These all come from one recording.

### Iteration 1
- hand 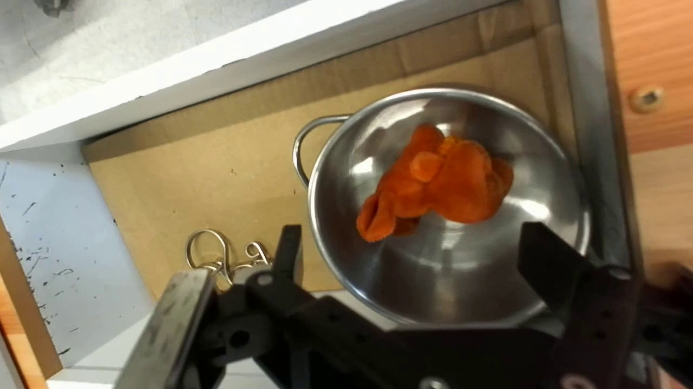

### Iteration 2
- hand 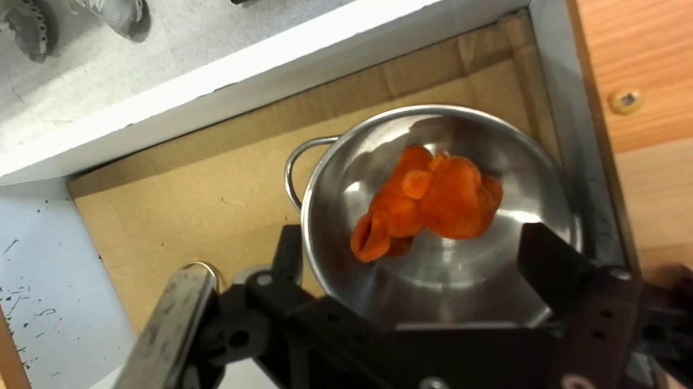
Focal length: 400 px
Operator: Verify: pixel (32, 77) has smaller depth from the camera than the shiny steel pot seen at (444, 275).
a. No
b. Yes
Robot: a.
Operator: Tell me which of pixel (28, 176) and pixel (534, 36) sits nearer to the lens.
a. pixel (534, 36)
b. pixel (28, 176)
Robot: a.
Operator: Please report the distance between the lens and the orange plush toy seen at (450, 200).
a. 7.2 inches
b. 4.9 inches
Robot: a.
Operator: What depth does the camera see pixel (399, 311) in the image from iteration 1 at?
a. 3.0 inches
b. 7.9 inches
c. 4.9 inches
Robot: b.
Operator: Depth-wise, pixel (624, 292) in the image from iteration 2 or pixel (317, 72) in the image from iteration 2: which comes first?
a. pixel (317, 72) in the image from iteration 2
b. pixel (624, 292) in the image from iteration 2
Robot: b.
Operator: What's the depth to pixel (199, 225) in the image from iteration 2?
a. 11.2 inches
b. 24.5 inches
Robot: a.
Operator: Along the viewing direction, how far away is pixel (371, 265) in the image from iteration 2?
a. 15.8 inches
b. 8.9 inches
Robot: b.
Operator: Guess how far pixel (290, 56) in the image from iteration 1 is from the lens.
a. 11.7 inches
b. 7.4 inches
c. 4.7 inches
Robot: b.
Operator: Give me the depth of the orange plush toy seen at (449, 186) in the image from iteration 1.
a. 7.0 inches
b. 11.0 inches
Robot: a.
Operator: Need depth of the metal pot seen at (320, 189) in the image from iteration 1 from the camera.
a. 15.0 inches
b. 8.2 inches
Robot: b.
